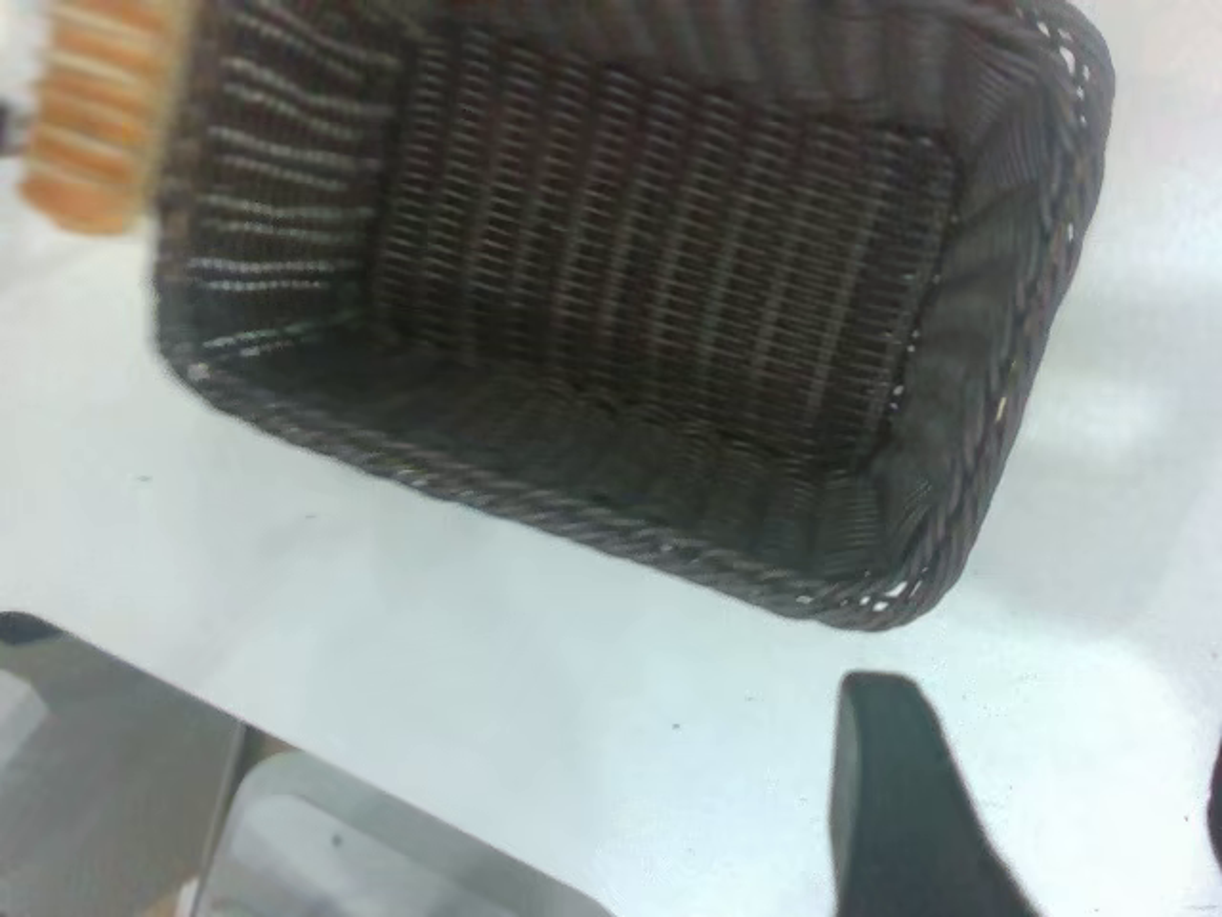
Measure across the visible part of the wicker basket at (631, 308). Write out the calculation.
Actual span ≈ 28.1 cm
Edges: (155, 316), (1054, 316)
Span in the image = 1054 - 155 = 899 px
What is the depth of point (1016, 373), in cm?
32.3
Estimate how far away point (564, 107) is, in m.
0.451
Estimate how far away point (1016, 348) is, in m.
0.321
